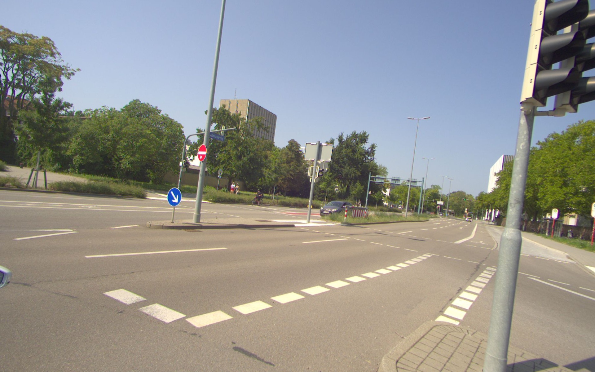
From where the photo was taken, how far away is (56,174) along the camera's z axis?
30.4m

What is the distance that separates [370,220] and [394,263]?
14736 millimetres

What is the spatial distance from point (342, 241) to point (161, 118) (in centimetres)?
2487

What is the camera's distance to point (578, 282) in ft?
30.4

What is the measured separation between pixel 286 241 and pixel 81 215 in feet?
22.9

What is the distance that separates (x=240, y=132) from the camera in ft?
132

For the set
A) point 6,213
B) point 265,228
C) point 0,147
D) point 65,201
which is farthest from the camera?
point 0,147

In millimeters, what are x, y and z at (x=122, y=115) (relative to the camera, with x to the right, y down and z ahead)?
(-15176, -6511, 26285)

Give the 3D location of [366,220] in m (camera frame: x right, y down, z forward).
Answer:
(4.81, 1.80, 21.83)

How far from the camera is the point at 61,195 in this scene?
17537mm

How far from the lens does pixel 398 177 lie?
63.5 meters

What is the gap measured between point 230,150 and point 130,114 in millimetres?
13254

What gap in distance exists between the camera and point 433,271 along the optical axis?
7.85 meters

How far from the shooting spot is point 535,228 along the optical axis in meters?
60.2

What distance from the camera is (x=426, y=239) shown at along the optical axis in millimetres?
15857

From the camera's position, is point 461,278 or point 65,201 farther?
point 65,201

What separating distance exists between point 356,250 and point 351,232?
536cm

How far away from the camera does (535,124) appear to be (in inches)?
106

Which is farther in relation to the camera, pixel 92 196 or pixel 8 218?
pixel 92 196

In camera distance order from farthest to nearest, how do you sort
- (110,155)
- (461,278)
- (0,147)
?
(0,147), (110,155), (461,278)

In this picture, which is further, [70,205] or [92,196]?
[92,196]

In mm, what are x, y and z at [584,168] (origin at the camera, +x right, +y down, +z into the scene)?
(36936, -3207, 39507)

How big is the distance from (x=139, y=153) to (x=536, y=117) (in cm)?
2859
